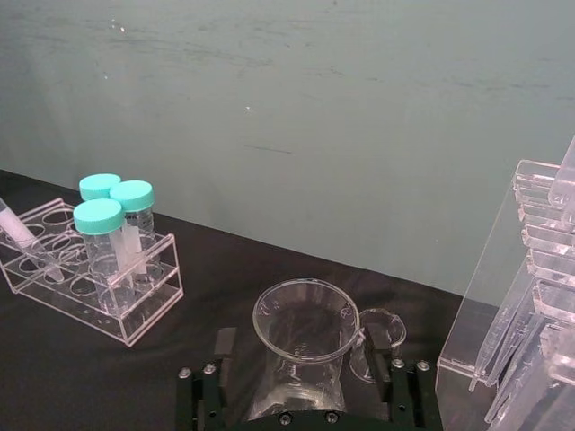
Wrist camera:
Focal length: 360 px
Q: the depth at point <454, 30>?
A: About 559 mm
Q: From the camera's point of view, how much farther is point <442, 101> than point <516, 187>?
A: About 413 mm
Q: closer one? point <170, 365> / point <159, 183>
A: Point <170, 365>
